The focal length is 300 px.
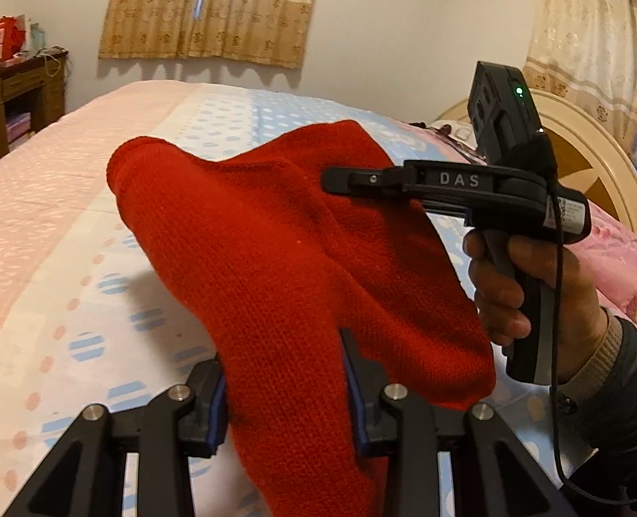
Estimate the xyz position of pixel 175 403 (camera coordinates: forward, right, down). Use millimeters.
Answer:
(67, -38, 40)

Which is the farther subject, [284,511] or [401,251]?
[401,251]

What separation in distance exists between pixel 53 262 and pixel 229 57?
205.1 cm

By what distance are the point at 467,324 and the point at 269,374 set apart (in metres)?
0.113

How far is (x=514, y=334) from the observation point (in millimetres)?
137

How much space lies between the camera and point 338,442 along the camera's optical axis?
0.075 metres

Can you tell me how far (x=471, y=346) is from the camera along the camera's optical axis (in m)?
0.142

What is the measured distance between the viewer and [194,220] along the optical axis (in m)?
0.109

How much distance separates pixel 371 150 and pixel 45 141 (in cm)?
67.2

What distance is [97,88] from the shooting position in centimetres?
150.3

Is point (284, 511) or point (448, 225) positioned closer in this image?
point (284, 511)

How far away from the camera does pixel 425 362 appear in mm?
137

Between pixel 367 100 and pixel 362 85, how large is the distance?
139mm

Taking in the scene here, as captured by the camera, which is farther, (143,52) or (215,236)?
(143,52)

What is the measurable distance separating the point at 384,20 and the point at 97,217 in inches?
94.94

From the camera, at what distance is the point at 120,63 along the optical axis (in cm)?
145.3

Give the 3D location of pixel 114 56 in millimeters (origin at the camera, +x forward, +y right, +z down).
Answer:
(1360, -1397, -1469)

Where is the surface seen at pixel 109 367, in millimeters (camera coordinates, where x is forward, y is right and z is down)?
(162, -147, 79)

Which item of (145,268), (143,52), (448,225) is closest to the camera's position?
(145,268)

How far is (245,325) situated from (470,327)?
12.0 cm

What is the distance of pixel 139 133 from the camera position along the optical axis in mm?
502

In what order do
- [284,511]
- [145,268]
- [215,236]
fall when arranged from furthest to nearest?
1. [145,268]
2. [215,236]
3. [284,511]

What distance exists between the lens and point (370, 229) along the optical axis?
0.535 ft
